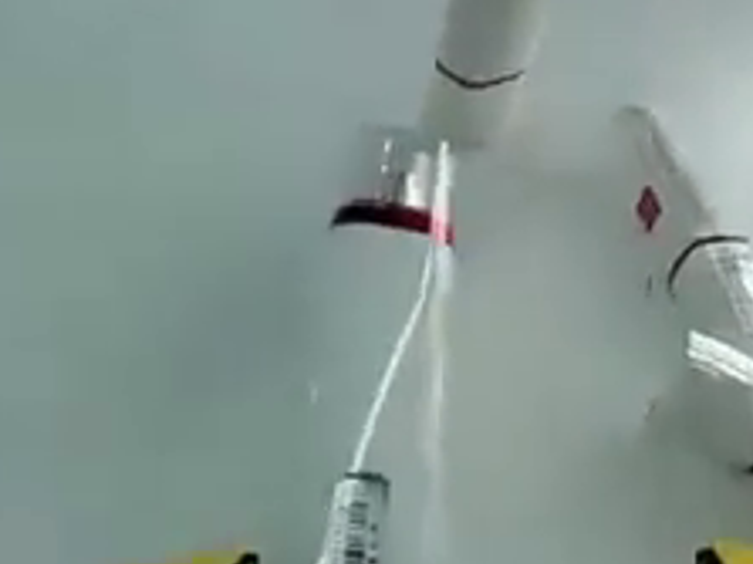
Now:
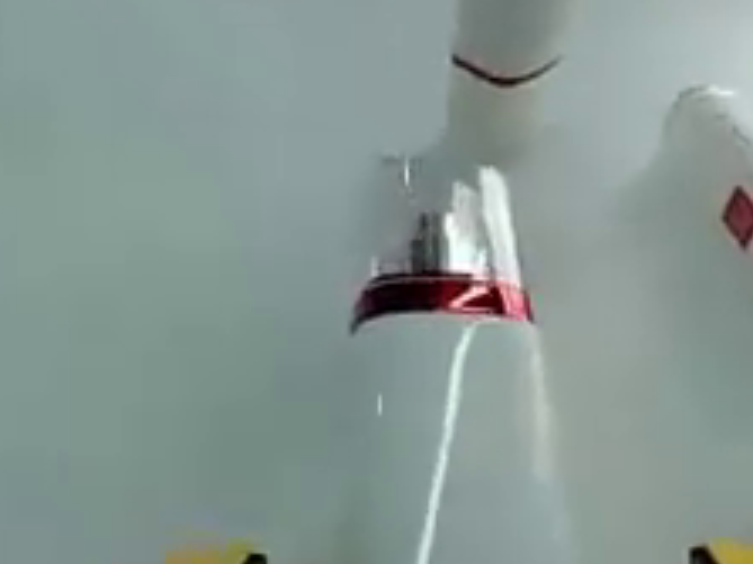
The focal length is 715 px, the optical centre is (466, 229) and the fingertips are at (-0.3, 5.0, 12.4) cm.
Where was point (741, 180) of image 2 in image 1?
[650, 180]
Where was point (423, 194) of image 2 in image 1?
[394, 160]
